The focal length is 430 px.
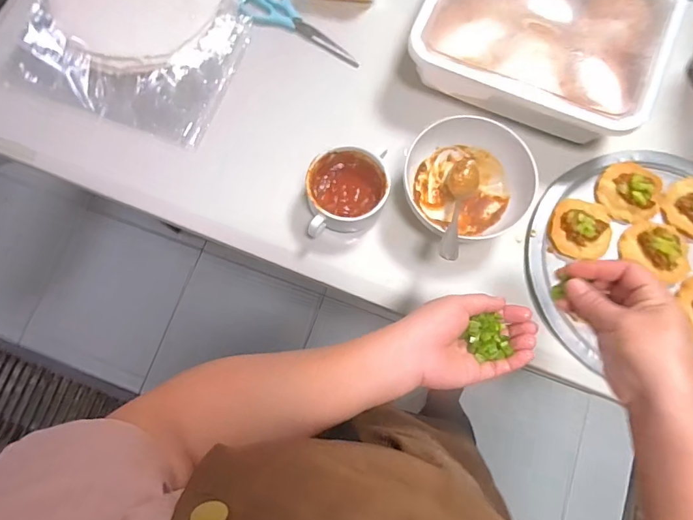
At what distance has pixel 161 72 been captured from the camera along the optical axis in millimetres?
623

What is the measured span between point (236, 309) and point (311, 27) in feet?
3.262

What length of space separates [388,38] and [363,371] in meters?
0.528

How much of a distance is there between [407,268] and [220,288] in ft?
3.225

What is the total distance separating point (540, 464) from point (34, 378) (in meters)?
1.621

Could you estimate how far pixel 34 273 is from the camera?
1426mm

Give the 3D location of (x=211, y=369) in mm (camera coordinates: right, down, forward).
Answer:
(-106, 85, 336)

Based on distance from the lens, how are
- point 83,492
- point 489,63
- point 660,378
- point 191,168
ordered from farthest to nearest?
point 191,168, point 489,63, point 660,378, point 83,492

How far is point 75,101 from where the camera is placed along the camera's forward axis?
61.7cm

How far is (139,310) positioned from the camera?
139.4 centimetres

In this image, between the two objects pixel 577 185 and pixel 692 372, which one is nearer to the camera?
pixel 692 372

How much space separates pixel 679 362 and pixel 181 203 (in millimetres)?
589

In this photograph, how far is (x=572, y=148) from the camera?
0.602 metres

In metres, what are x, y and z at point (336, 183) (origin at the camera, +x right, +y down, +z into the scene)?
(-0.015, -0.104, 0.579)

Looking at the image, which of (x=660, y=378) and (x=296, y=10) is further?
(x=296, y=10)

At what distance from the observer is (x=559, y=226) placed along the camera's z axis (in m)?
0.573

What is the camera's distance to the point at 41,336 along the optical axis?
139.9 cm

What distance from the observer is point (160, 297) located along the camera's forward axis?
1.389m

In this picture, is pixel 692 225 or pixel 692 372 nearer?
pixel 692 372

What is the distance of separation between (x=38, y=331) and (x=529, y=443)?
1.591m

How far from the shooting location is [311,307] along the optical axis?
1407mm

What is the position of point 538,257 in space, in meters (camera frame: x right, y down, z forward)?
(0.249, -0.004, 0.567)

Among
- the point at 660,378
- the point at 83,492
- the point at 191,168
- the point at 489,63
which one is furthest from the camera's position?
the point at 191,168
